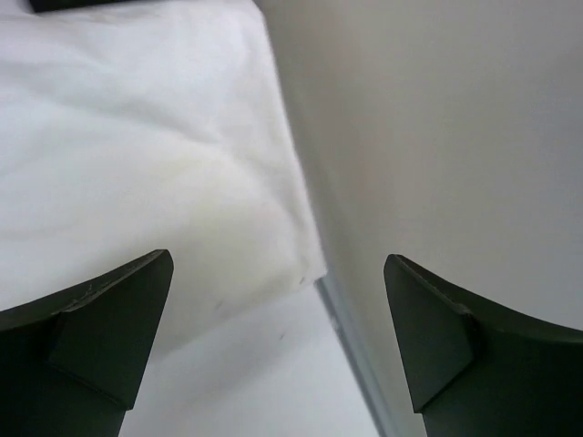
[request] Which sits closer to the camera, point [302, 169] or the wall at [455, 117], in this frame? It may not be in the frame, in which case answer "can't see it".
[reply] The wall at [455, 117].
